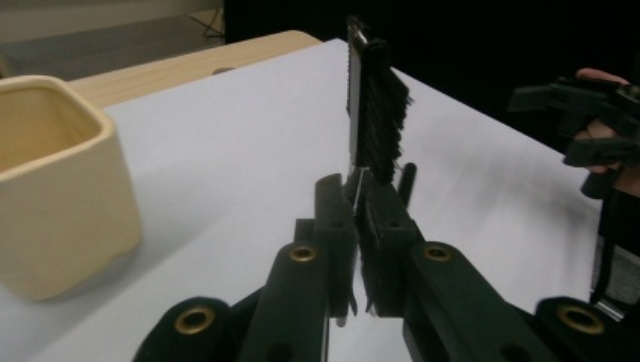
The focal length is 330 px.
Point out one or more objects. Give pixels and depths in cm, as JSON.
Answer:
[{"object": "thin comb brush", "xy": [370, 113], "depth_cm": 8.1}]

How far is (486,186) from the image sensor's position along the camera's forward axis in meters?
0.40

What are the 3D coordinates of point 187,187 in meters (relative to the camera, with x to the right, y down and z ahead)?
(-0.123, 0.006, 0.302)

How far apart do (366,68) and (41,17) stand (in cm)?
154.6

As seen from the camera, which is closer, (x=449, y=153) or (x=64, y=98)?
(x=64, y=98)

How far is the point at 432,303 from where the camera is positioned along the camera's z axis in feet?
0.20

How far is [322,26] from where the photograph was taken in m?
1.27

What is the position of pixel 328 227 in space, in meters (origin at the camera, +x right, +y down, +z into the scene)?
(0.002, 0.011, 0.079)

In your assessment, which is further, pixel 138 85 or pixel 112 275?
pixel 138 85

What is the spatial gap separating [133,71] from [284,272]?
0.49 m

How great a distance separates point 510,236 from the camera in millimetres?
348

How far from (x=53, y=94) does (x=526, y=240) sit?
1.407ft

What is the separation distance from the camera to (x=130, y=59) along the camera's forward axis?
1.56 m

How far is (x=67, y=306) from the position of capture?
212 mm

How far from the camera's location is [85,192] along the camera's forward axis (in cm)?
18.1

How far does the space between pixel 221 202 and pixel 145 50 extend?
1.71m

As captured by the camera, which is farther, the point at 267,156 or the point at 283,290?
the point at 267,156

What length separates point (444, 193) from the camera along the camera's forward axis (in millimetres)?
374
